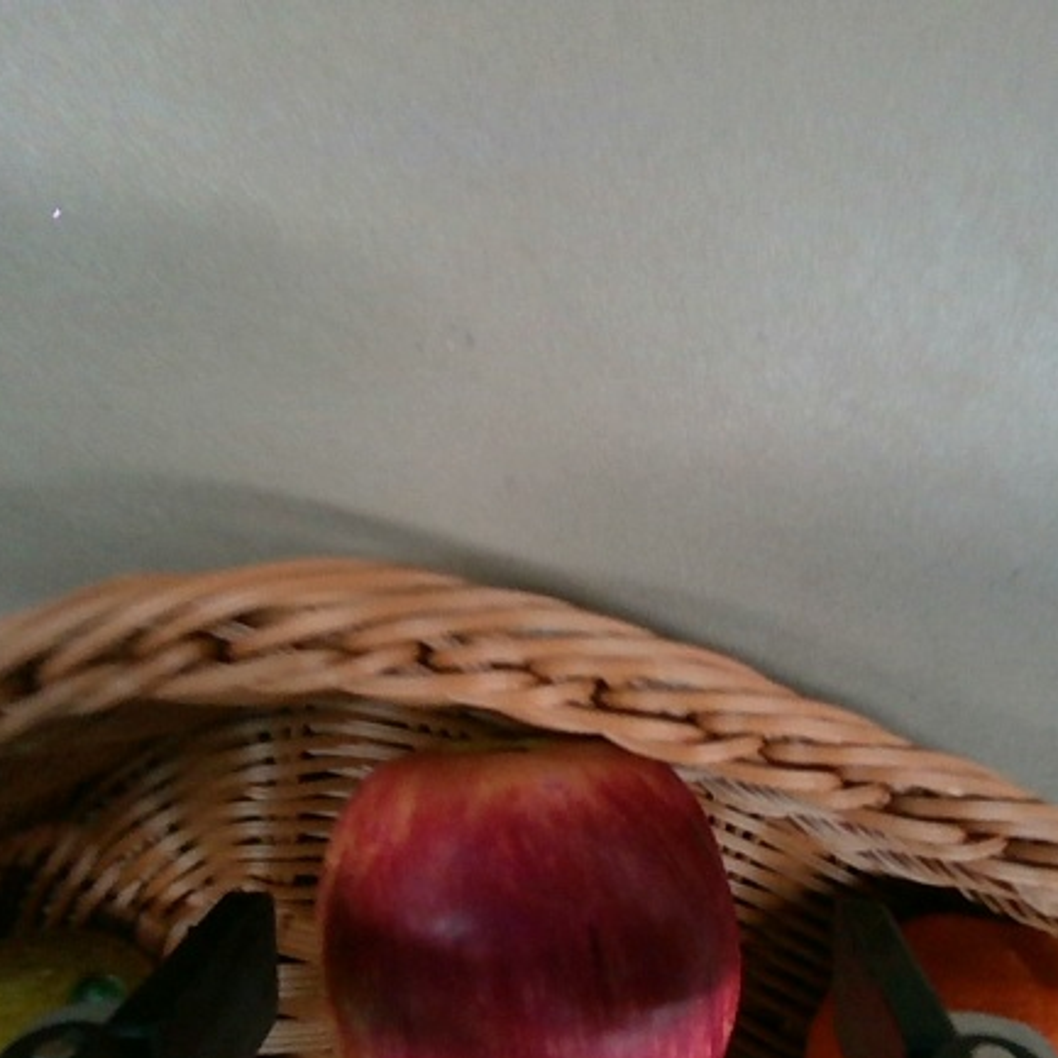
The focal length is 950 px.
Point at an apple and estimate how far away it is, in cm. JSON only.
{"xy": [529, 927], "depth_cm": 13.4}
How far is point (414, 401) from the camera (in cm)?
18.7
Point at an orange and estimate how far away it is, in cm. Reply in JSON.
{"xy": [985, 966], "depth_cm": 18.5}
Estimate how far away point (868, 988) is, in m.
0.129
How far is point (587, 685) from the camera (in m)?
0.142
